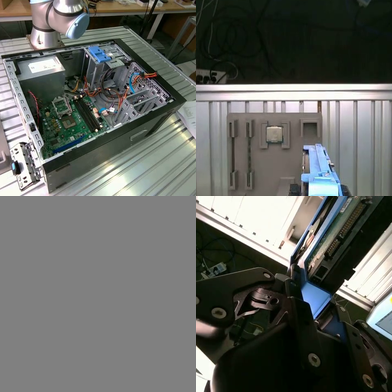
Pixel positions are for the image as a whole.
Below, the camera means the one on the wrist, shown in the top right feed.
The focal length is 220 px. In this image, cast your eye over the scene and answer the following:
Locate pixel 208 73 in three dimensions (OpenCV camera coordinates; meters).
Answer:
(-0.490, -0.140, 1.286)

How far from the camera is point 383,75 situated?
128.2 cm

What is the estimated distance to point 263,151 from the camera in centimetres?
46.7

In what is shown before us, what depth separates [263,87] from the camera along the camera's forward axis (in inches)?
18.87

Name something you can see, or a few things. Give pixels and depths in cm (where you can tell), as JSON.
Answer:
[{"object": "processor chip", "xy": [274, 134], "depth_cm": 45.6}, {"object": "grey fixture plate", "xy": [259, 167], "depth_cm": 46.7}, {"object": "dark floor", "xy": [297, 30], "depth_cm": 129.5}, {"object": "disk", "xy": [318, 164]}]

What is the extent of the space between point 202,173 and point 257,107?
0.617ft

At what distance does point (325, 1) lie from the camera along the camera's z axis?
1.29 meters

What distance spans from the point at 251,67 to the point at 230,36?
21.8 cm

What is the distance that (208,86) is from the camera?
1.586ft

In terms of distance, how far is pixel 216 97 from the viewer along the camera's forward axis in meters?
0.48

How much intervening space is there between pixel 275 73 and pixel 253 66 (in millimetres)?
134

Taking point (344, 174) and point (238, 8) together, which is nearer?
point (344, 174)

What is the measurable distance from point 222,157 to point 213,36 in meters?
1.02

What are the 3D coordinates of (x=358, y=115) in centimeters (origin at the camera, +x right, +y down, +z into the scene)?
(14.2, 3.9, 47.0)

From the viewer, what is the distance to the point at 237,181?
0.46 metres

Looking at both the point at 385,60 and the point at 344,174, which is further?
the point at 385,60

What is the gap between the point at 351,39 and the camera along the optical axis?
1.29m

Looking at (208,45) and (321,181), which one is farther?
(208,45)
